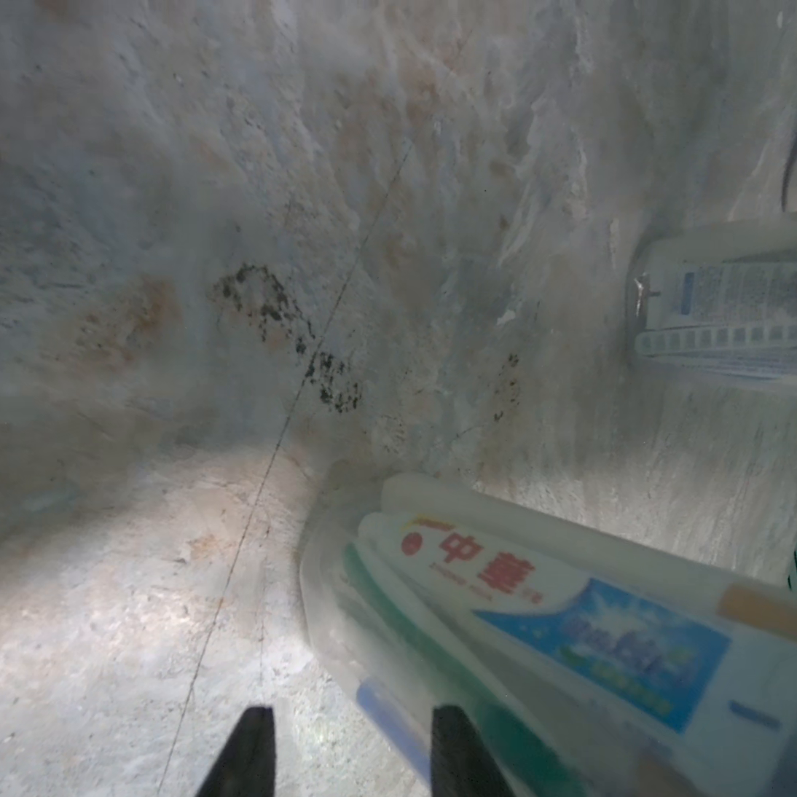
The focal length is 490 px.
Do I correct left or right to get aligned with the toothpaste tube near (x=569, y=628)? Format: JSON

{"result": "right"}

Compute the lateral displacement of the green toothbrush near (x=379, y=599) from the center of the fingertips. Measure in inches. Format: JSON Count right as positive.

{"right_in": 0.3}

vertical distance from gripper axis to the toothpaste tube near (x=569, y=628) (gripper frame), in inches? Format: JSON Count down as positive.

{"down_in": -0.4}

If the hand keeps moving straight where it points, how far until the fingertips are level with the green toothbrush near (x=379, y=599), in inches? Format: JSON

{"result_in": 1.5}

